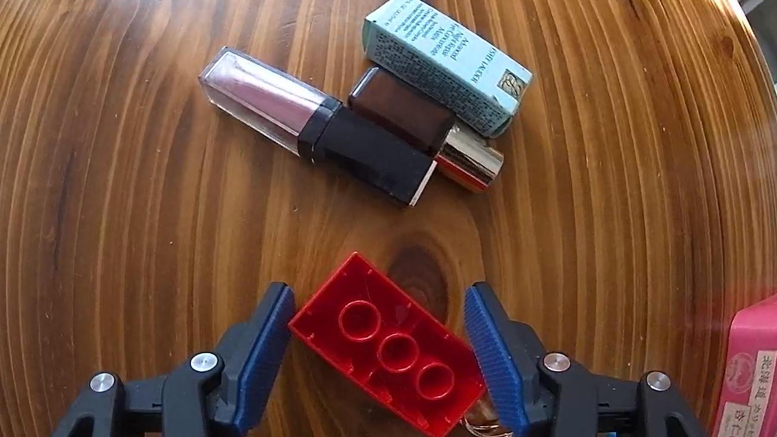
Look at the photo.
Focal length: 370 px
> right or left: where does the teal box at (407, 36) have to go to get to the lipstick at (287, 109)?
left
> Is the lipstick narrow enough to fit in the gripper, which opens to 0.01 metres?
no
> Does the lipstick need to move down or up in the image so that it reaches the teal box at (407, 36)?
up
